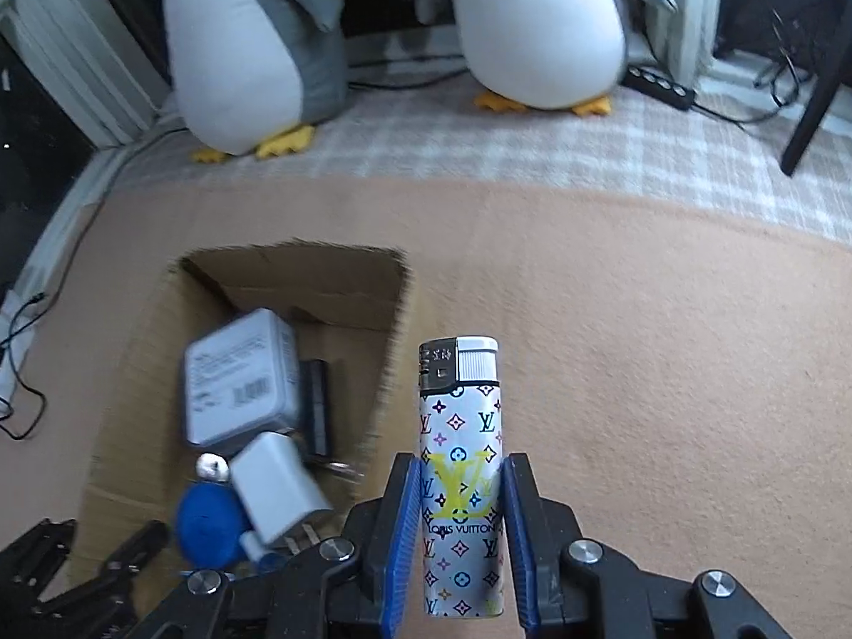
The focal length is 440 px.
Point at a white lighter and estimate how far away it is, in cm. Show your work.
Pixel: (460, 451)
Edge pixels: (421, 477), (500, 477)
Apparent size = 500 - 421 = 79 px
Real size ≈ 2.1 cm
Distance = focal length * real size / apparent size = 440 * 2.1 / 79 = 11.7 cm
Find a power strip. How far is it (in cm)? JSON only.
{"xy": [661, 87], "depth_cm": 27.5}
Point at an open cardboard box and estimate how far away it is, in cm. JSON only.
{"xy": [344, 294], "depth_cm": 22.0}
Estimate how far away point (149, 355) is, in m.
0.21
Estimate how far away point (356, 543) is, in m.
0.08
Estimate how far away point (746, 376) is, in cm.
19.0
